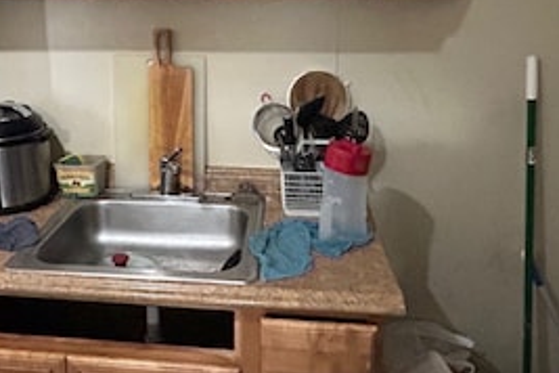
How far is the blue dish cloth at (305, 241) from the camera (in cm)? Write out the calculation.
Edge pixels: (269, 281), (370, 233)
Actual span ≈ 28.7 cm
Span in pixels = √((370 - 269)² + (281 - 233)²) = 112 px
Focal length ≈ 550 px
Distance = focal length · actual span / span in pixels = 550 · 28.7 / 112 = 140.9 cm
